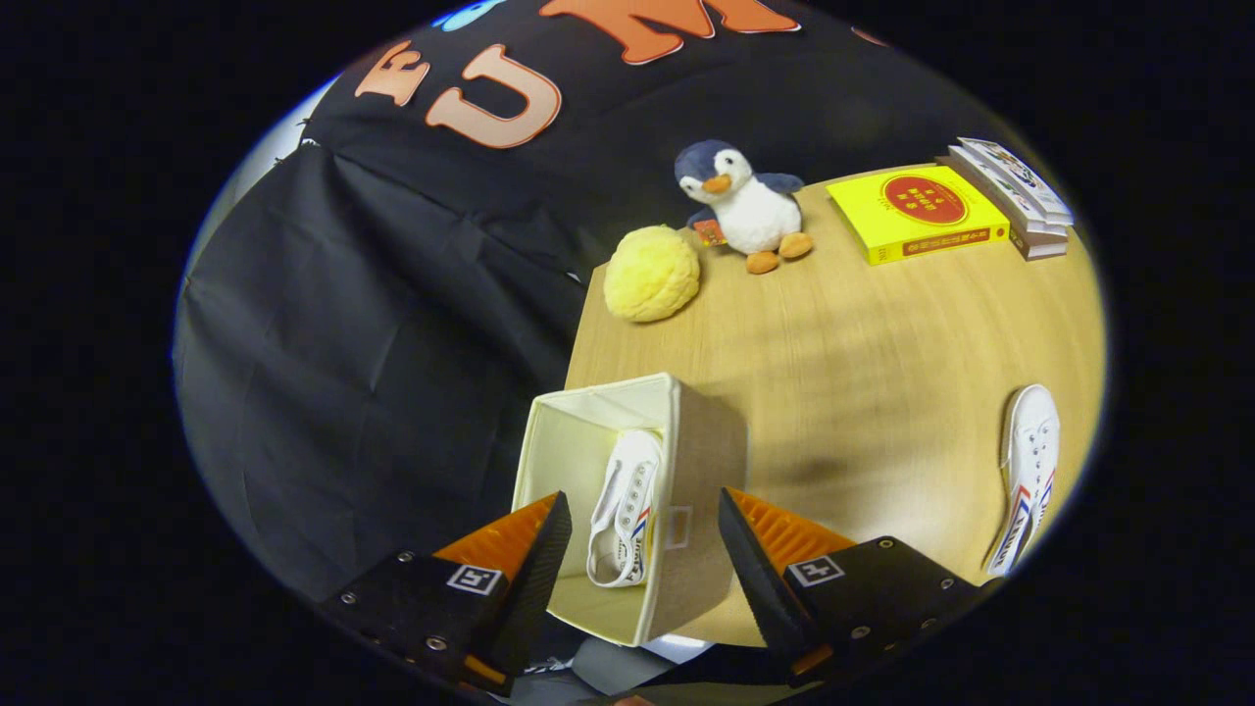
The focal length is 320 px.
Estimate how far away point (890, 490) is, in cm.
22.2
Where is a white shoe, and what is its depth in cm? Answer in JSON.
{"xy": [625, 506], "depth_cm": 33.5}
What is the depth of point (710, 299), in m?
0.484
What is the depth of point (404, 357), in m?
0.694
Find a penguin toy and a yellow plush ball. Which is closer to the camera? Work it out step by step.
Penguin toy: at (751, 207), depth ≈ 36.7 cm
Yellow plush ball: at (651, 271), depth ≈ 44.6 cm
Comparison: 36.7 < 44.6
Answer: penguin toy
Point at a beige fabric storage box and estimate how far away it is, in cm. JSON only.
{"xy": [577, 420], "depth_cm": 38.9}
